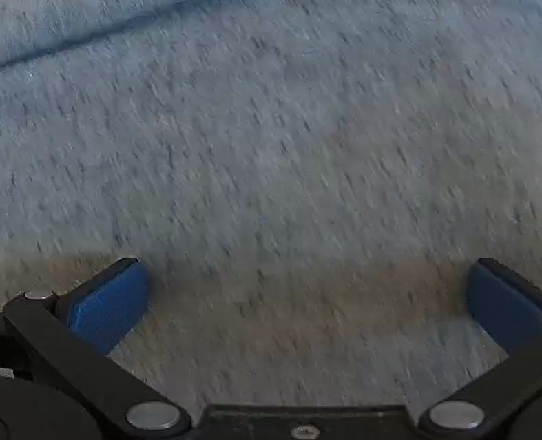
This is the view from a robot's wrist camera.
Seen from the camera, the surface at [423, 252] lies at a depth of 0.139 metres.
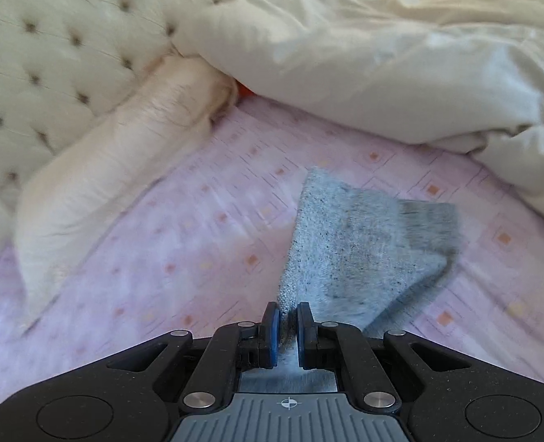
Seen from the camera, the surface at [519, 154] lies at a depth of 0.193 metres.
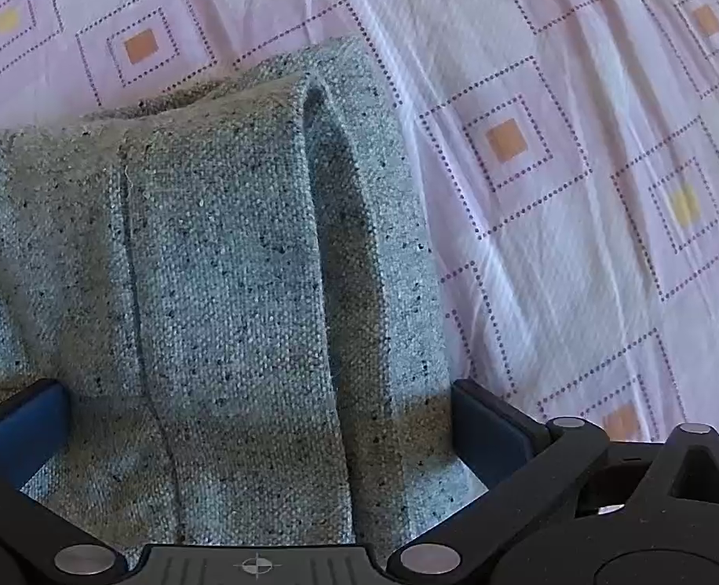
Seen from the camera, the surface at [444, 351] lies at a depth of 0.135 metres.
